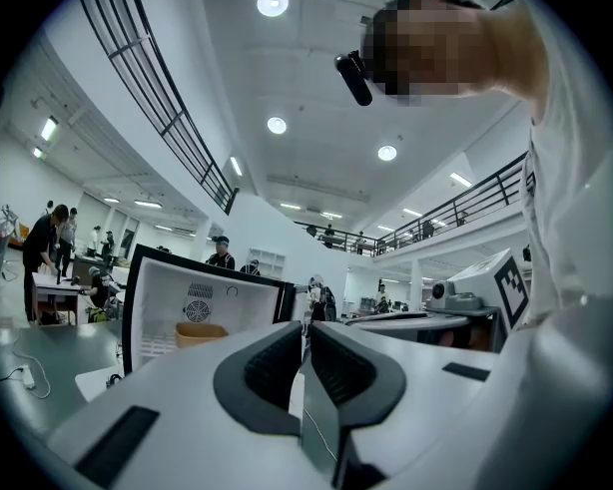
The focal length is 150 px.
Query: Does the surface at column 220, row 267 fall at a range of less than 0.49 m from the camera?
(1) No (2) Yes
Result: 2
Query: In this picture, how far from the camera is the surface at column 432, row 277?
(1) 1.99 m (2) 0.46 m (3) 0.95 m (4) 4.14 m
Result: 4
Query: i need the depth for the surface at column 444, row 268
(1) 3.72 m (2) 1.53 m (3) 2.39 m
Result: 1
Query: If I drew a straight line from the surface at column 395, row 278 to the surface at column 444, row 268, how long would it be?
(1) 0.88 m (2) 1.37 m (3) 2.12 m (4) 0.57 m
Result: 3
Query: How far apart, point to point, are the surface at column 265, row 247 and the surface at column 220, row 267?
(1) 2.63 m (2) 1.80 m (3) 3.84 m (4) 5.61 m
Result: 3
